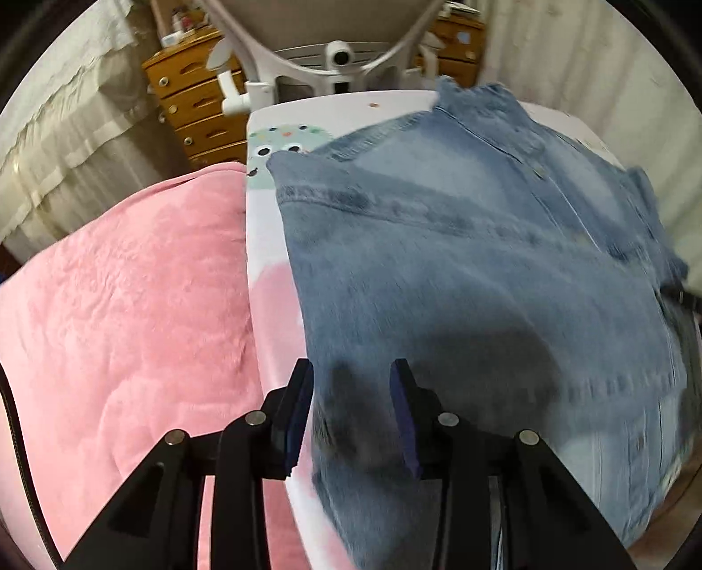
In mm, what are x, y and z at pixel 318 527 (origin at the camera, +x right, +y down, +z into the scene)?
(-21, 157, 126)

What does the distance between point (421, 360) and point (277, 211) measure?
0.548 feet

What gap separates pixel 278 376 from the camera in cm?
17.1

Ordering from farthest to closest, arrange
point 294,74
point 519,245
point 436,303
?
1. point 294,74
2. point 519,245
3. point 436,303

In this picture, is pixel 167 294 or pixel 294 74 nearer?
pixel 167 294

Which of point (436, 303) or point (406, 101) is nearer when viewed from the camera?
point (436, 303)

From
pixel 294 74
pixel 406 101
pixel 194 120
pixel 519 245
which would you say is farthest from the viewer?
pixel 194 120

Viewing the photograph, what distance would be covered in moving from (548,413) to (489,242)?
138 mm

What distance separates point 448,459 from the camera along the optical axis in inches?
2.37

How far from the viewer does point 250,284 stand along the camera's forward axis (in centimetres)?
20.1

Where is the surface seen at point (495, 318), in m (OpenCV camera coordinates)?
(0.097, 0.021, 0.165)

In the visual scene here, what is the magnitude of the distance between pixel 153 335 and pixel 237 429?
34.7cm

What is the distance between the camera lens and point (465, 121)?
0.269 meters

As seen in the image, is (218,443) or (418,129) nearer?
(218,443)

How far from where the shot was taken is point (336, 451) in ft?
0.446

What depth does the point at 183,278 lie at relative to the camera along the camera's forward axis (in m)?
0.340

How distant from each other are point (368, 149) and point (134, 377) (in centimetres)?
42.4

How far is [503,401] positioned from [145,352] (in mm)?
419

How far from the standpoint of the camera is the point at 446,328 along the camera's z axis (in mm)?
162

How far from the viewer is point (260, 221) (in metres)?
0.223

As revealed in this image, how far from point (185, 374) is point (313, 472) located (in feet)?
0.799

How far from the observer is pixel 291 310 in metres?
0.189

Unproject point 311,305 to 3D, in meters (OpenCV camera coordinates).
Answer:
(-0.024, 0.013, 0.169)
